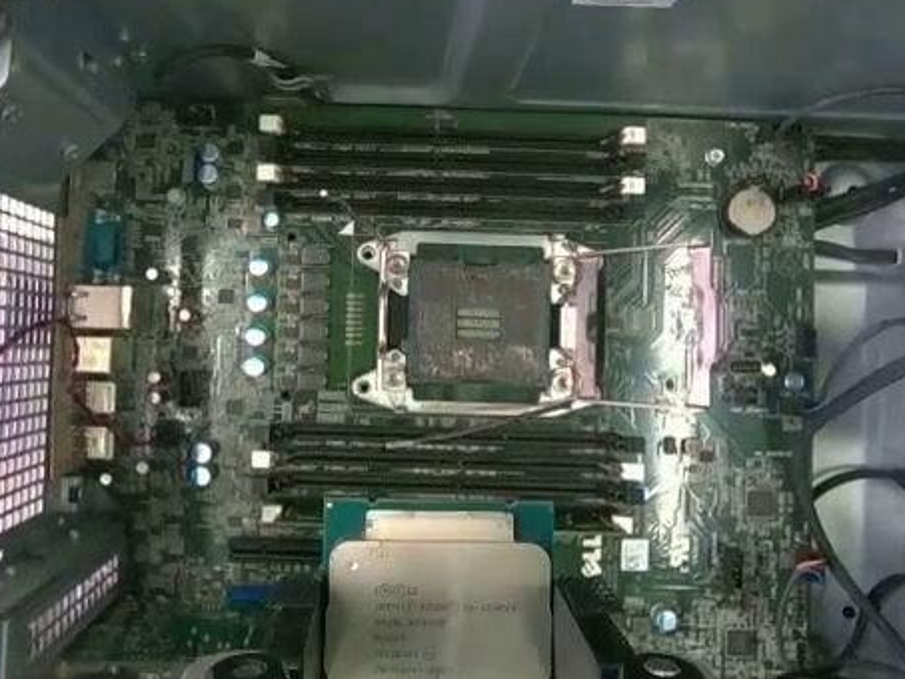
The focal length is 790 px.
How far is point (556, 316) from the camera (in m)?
0.331
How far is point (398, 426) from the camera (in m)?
0.330
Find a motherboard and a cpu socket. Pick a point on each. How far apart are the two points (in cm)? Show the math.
Motherboard: pixel (400, 304), depth ≈ 33.1 cm
Cpu socket: pixel (488, 314), depth ≈ 33.1 cm
Difference in the image plane ≈ 3.7 cm
Depth difference = 33.1 - 33.1 = 0.0 cm
Total distance = √(difference in the image plane² + depth difference²) = √(3.7² + 0.0²) = 3.7 cm
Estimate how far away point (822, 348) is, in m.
0.347
